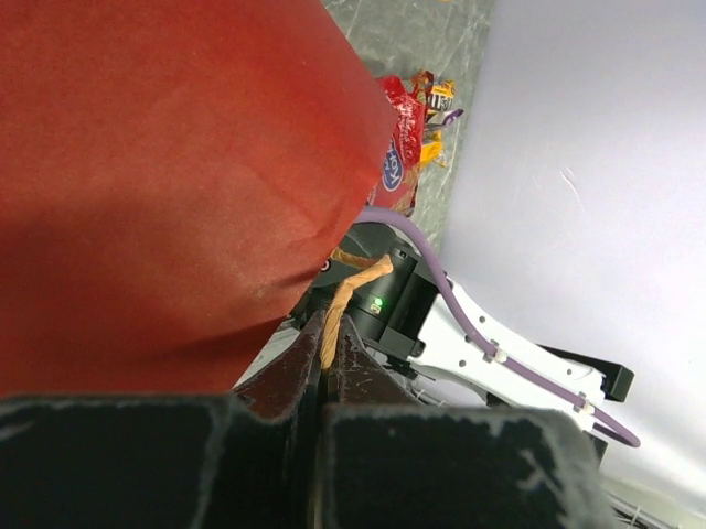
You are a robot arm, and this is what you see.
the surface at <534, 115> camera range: 810mm.
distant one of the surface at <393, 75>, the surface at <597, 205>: The surface at <597, 205>.
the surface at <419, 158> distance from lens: 625mm.
